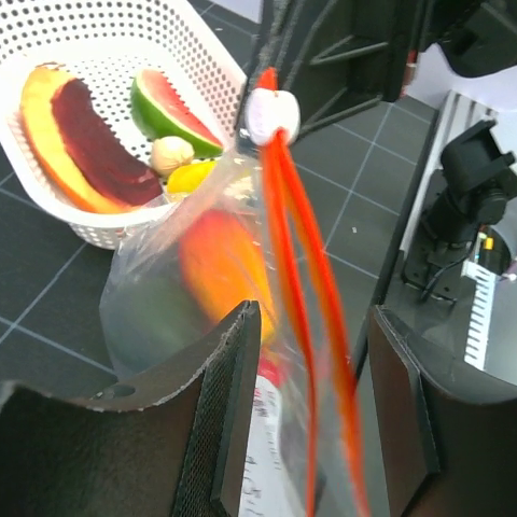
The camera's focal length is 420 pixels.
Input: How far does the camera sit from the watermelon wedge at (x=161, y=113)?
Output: 462 millimetres
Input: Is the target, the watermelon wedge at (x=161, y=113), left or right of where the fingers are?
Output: left
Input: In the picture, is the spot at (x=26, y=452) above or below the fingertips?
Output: below
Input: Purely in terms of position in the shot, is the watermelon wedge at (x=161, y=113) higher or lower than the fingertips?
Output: higher
